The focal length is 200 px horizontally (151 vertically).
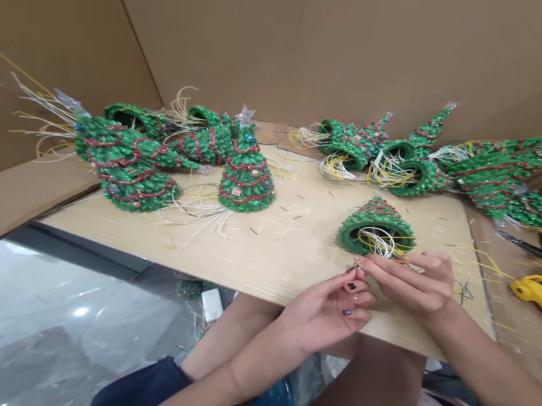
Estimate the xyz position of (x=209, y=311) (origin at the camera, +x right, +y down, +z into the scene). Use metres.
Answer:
(-0.250, 0.596, 0.824)

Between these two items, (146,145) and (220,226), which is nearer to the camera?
(220,226)

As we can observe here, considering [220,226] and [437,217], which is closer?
[220,226]

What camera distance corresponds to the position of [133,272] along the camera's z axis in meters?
0.950

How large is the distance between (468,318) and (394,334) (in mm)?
85

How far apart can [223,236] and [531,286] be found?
0.448 m

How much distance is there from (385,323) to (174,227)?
0.341 m

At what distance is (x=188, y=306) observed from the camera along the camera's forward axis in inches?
34.23

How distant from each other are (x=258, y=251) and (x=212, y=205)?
0.452ft

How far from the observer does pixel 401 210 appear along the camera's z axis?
1.286ft

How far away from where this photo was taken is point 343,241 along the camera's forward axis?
291 millimetres

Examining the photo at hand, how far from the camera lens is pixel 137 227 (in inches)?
12.98

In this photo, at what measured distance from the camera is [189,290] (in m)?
0.841

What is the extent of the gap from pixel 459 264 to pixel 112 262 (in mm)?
1148

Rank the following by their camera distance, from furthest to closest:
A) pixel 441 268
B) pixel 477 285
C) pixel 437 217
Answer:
pixel 437 217 → pixel 477 285 → pixel 441 268

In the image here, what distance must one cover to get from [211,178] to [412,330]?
44.6cm

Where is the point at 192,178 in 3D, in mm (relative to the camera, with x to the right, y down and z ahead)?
(-153, -61, 424)

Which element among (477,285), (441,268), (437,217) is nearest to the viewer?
(441,268)

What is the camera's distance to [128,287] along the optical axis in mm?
968

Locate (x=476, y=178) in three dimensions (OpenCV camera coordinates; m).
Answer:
(0.407, -0.065, 0.367)

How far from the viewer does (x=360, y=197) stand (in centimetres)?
41.1

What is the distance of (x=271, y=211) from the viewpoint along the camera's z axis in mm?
366

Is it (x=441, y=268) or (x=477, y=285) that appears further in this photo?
(x=477, y=285)
